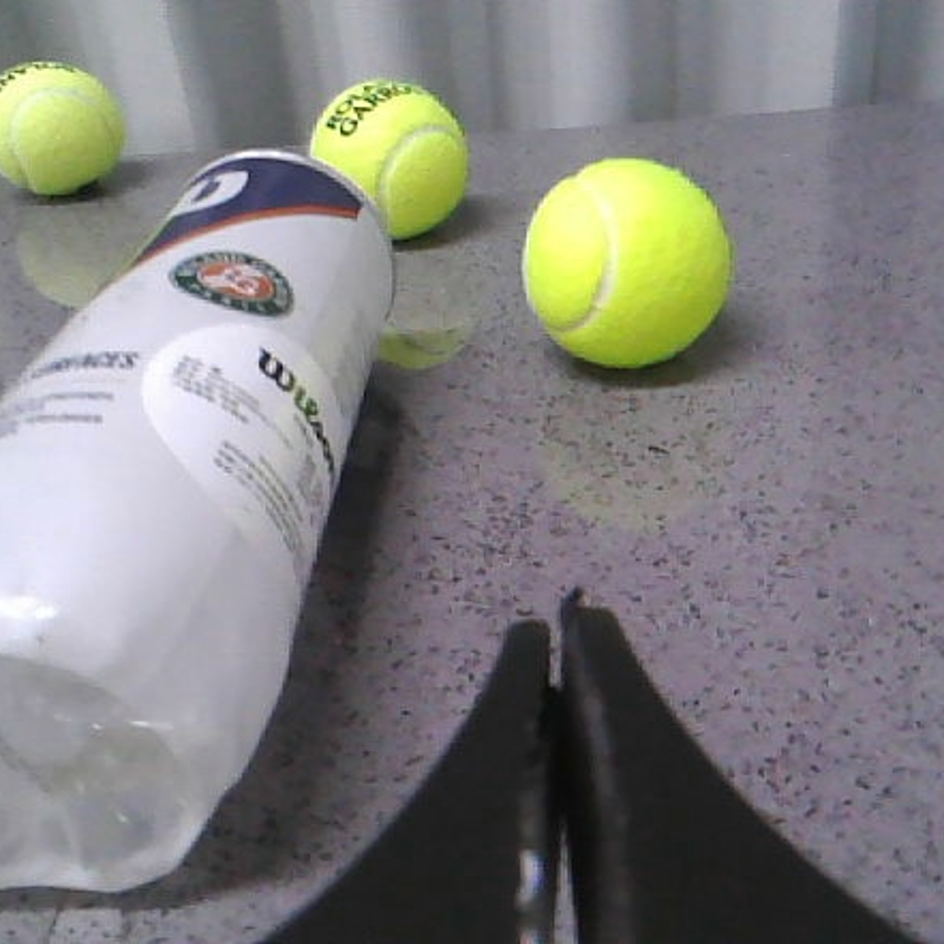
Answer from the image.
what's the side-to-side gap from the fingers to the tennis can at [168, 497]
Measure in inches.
2.7 in to the left

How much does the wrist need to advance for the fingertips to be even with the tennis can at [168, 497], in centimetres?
roughly 6.8 cm

